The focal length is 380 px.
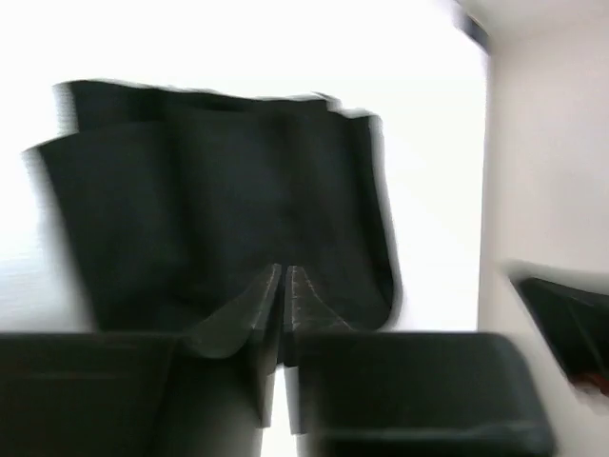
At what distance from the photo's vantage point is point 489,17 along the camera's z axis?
1.976 ft

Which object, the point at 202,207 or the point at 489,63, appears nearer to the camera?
the point at 202,207

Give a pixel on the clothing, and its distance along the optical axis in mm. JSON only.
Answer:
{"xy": [219, 208], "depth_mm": 277}

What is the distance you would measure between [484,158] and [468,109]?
111mm

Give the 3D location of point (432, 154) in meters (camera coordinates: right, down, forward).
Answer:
(0.191, -0.109, 0.527)

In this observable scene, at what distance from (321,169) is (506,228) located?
1.614ft

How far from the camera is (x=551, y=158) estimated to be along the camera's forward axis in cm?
62.2

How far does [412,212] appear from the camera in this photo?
1.641ft

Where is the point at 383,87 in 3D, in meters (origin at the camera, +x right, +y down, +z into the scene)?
(0.099, -0.167, 0.430)

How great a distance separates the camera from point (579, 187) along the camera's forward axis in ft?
1.97

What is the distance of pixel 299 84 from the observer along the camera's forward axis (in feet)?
1.10

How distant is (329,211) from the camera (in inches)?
14.59

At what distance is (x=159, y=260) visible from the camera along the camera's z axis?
24.6 centimetres

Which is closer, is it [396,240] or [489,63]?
[396,240]

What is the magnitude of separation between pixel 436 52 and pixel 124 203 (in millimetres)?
473

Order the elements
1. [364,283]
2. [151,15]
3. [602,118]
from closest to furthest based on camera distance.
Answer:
[151,15]
[364,283]
[602,118]

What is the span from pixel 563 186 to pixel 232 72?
59.4 centimetres

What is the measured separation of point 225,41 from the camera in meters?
0.28
